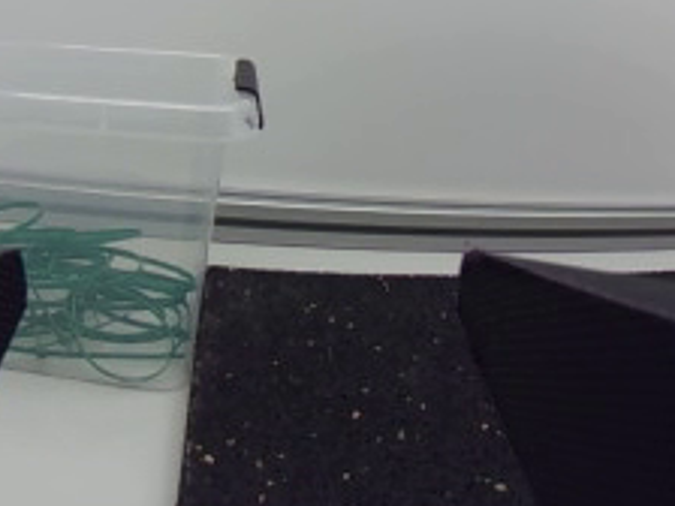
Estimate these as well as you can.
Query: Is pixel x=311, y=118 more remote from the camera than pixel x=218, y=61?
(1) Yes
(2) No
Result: (1) Yes
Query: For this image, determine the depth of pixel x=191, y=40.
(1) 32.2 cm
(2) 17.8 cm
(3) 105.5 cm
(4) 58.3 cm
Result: (4) 58.3 cm
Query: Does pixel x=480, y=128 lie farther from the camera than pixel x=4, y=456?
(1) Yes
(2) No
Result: (1) Yes
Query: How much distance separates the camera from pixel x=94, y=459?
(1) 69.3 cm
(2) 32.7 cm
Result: (2) 32.7 cm
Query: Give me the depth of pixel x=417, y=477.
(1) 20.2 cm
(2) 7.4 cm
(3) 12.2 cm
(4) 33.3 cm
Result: (4) 33.3 cm
